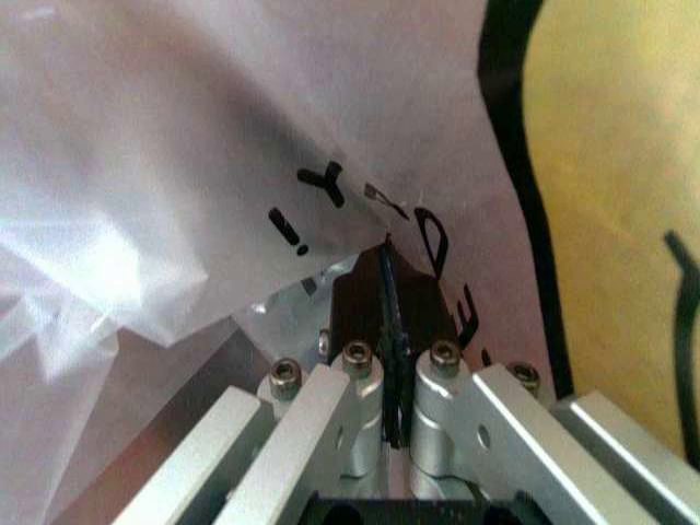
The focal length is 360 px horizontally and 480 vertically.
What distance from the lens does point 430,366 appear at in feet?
0.297

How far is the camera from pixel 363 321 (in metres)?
0.106

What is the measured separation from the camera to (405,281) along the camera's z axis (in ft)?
0.384
